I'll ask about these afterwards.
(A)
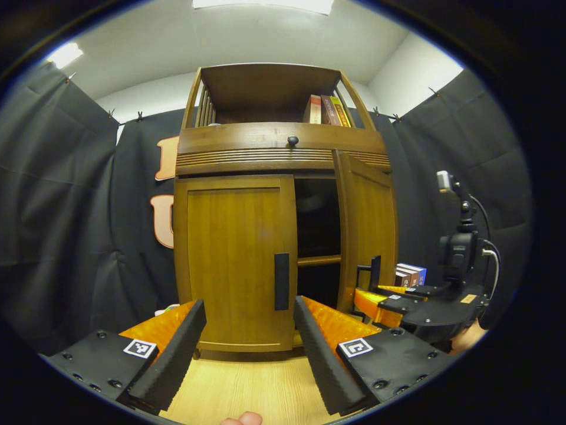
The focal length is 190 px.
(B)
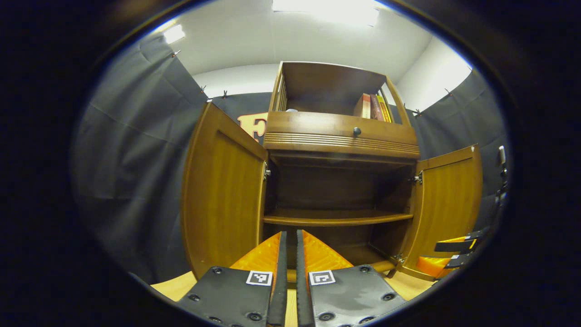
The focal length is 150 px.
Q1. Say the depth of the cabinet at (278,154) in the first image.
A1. 42.1 centimeters

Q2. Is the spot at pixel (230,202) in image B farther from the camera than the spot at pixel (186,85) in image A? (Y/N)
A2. N

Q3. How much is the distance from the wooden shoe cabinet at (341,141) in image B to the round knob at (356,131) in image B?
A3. 6.3 centimeters

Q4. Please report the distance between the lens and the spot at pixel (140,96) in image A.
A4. 111.8 centimeters

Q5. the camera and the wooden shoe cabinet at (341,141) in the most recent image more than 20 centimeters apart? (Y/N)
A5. Y

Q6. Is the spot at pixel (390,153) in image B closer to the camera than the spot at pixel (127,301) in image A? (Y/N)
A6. Y

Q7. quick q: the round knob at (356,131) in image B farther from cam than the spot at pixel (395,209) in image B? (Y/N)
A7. N

